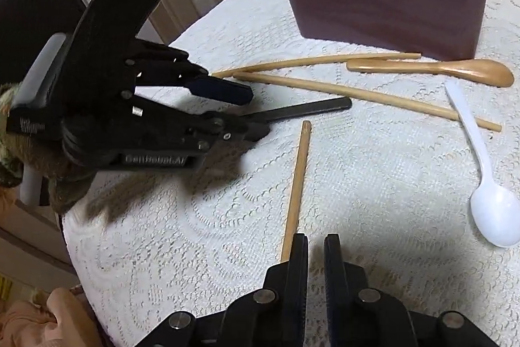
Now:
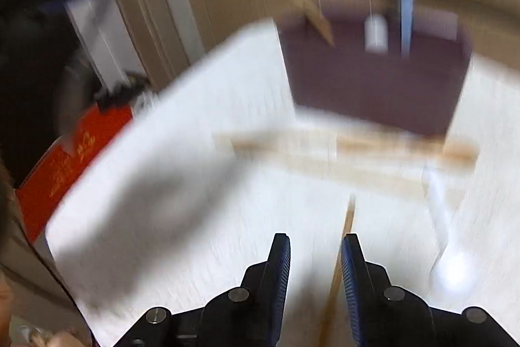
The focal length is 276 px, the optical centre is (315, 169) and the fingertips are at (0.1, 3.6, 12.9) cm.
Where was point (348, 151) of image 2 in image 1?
[360, 72]
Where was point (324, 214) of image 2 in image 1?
[341, 147]
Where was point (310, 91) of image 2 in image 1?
[315, 15]
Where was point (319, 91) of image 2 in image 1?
[324, 14]
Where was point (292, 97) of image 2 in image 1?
[298, 26]
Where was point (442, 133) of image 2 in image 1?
[468, 50]
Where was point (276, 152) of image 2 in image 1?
[278, 79]
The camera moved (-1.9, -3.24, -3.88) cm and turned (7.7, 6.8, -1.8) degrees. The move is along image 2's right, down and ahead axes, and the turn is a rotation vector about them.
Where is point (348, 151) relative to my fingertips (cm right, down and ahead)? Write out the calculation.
Match in image 1: (360, 72)
Lens distortion: too large to triangulate
Estimated depth ≈ 27.1 cm
Right of the camera = (x − centre x) × depth ÷ focal length = (348 − 315) × 27.1 ÷ 276 = 3.2 cm
Down from the camera = (y − centre y) × depth ÷ focal length = (151 − 169) × 27.1 ÷ 276 = -1.8 cm
Offset = (right, down, depth) − fingertips = (3.2, -1.8, 27.1) − (0.1, 3.6, 12.9) = (3.1, -5.4, 14.2) cm
Between the fingers? no
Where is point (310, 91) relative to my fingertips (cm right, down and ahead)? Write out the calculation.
Match in image 1: (315, 15)
Lens distortion: too large to triangulate
Estimated depth ≈ 28.5 cm
Right of the camera ≈ -0.5 cm
Down from the camera ≈ -8.4 cm
Offset = (right, down, depth) − fingertips = (-0.5, -8.4, 28.5) − (0.1, 3.6, 12.9) = (-0.6, -12.0, 15.6) cm
Between the fingers? no
